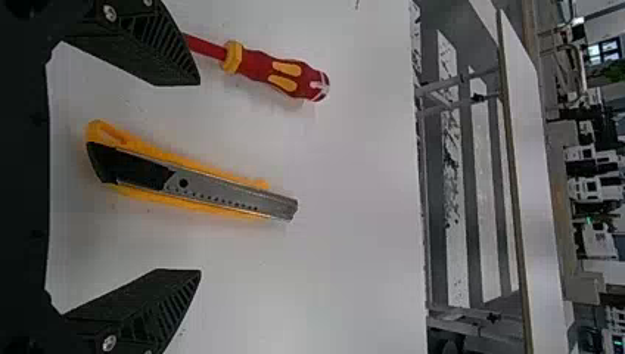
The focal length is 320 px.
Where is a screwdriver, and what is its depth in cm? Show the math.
Pixel: (289, 75)
Edge pixels: (251, 78), (260, 52)
Size in the image = sqrt((260 - 251)^2 + (78 - 52)^2) = 28 px
True size ≈ 2.1 cm
Distance = focal length * true size / size in the image = 320 * 2.1 / 28 = 24.0 cm
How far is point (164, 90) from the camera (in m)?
0.214
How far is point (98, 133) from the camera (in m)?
0.170
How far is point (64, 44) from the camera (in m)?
0.176
